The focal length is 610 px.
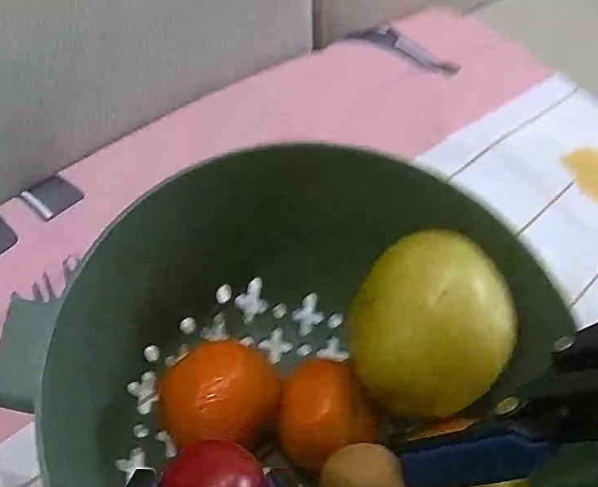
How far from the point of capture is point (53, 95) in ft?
0.94

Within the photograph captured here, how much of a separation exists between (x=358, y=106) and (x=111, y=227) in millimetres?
210

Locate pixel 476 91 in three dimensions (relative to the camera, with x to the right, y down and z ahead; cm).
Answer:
(11.8, -10.3, 38.7)

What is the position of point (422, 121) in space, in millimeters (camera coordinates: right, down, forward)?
(75, -74, 358)

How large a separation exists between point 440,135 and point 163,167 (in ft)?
0.53

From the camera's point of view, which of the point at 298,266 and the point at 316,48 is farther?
the point at 316,48

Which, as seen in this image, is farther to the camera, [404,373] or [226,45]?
[226,45]

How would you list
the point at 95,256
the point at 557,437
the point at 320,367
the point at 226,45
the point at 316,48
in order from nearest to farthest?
the point at 557,437 < the point at 95,256 < the point at 320,367 < the point at 226,45 < the point at 316,48

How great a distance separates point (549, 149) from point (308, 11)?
17.7 centimetres

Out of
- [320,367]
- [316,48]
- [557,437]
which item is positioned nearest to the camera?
[557,437]

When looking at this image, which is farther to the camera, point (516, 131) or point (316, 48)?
point (316, 48)

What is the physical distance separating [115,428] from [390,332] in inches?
3.93

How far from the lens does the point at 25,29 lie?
0.26 m

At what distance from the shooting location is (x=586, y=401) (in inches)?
5.58

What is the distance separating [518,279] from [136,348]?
148 mm

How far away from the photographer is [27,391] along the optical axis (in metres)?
0.15

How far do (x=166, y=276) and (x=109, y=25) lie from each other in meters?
0.15

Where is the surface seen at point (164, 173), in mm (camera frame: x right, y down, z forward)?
(-68, -37, 307)

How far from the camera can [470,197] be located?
236 millimetres

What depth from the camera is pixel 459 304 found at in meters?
0.19

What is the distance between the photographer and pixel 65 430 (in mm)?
162

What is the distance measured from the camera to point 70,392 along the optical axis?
171mm

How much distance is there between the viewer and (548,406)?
0.15m
